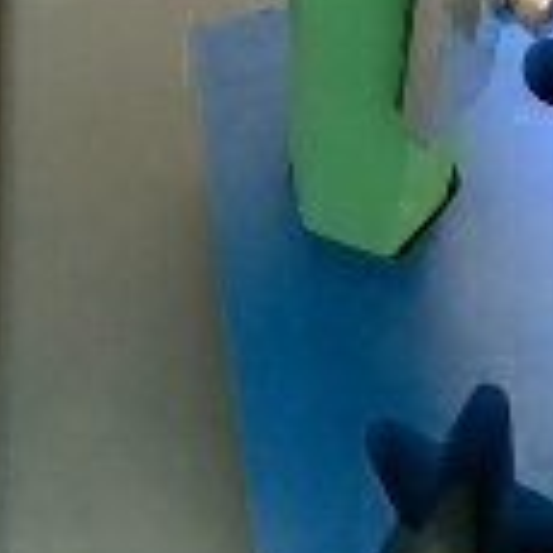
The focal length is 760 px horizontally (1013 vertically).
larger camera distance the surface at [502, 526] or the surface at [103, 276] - the surface at [103, 276]
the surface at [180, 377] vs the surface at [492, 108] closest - the surface at [492, 108]
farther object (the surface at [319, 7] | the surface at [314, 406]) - the surface at [314, 406]
